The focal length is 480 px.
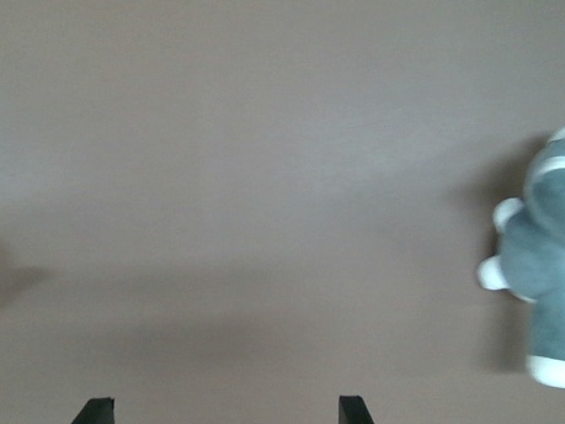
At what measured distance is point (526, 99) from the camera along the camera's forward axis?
23.14 inches

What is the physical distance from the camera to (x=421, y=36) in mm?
590

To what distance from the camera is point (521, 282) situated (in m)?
0.53

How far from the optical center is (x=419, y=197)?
1.957 feet

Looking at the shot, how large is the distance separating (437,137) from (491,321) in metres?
0.24

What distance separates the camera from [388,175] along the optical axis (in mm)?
597

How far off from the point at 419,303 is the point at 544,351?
149mm

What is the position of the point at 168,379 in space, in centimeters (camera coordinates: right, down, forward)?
(-15.2, 22.2, 61.4)

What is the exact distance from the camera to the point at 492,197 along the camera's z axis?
0.59 meters

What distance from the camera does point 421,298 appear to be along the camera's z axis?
0.60 metres

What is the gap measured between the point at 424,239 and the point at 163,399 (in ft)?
1.31

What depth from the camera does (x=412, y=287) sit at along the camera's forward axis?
0.60 meters

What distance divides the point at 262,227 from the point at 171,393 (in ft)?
0.83

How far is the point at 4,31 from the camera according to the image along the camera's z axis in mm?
610

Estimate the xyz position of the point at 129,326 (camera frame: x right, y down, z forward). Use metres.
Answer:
(-0.202, 0.151, 0.614)

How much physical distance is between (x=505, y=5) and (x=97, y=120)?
0.52 m

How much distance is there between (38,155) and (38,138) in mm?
22

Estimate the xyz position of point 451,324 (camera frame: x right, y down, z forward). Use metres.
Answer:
(0.211, 0.141, 0.599)
